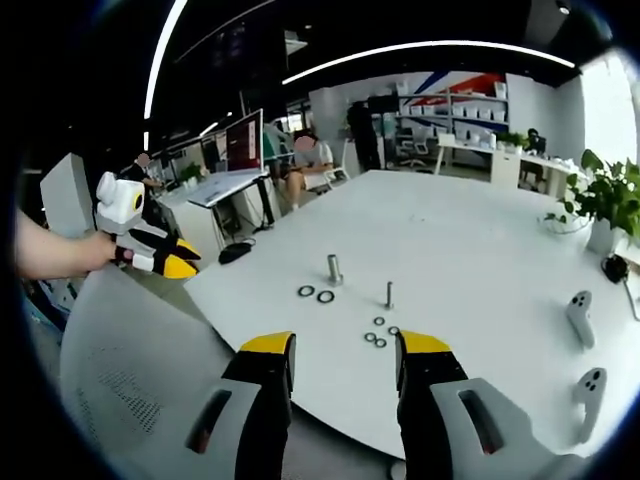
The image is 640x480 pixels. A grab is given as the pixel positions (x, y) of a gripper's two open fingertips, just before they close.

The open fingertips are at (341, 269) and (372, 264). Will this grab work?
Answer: No

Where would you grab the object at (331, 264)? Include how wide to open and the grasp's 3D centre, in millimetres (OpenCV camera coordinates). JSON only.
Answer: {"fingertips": [[318, 270], [350, 267]], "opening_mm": 62, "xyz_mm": [-2, 53, 408]}

